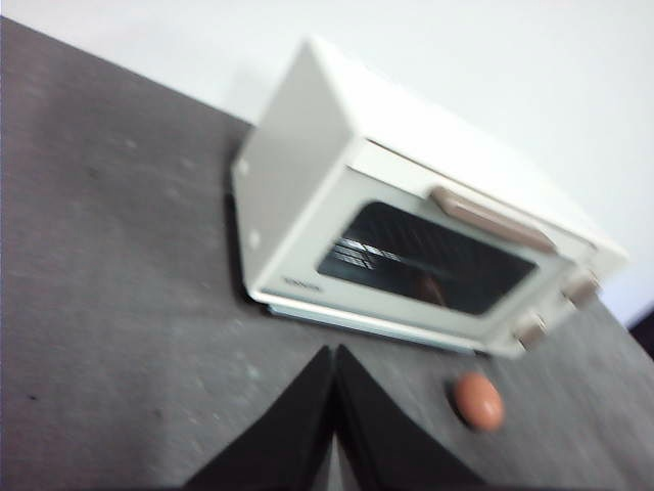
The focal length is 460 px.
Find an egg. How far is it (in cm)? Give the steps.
Location: (477, 399)
Edge pixels: (461, 414), (496, 391)
Apparent size = √((496 - 461)² + (414 - 391)²) = 42 px
Actual size ≈ 4.5 cm
Depth = focal length × actual size / apparent size = 460 × 4.5 / 42 = 49.3 cm
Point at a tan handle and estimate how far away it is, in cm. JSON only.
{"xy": [455, 205], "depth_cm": 34.5}
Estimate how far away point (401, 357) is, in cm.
50.7
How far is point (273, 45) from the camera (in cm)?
68.1
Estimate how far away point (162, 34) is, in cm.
64.0
